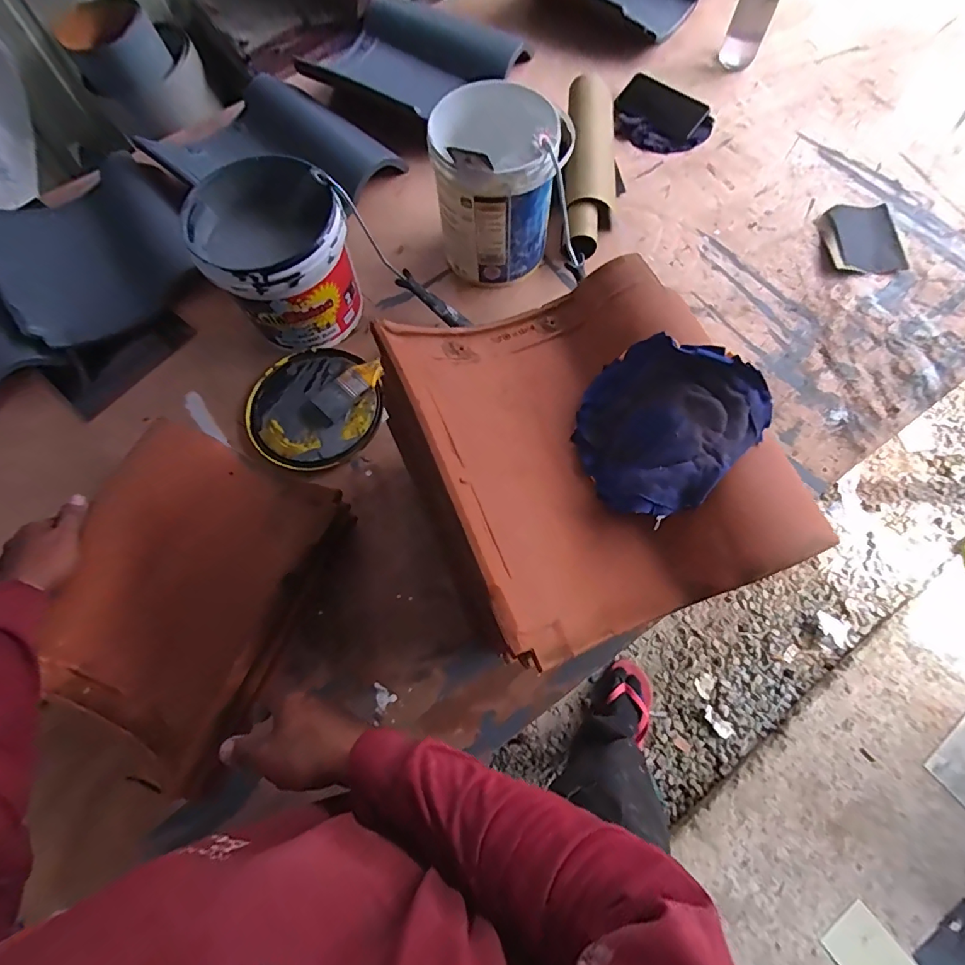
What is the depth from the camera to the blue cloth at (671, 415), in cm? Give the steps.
Edges: (739, 357), (601, 501)
Physical size parallel to the image plane ≈ 17.6 cm
Size in the image = √((739 - 601)² + (501 - 357)²) = 199 px
Focal length ≈ 490 px
Distance = focal length × physical size / size in the image = 490 × 17.6 / 199 = 43.3 cm
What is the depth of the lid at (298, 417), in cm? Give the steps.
Edges: (243, 413), (383, 412)
Physical size parallel to the image plane ≈ 20.6 cm
Size in the image = √((383 - 243)² + (413 - 412)²) = 140 px
Distance = focal length × physical size / size in the image = 490 × 20.6 / 140 = 72.1 cm
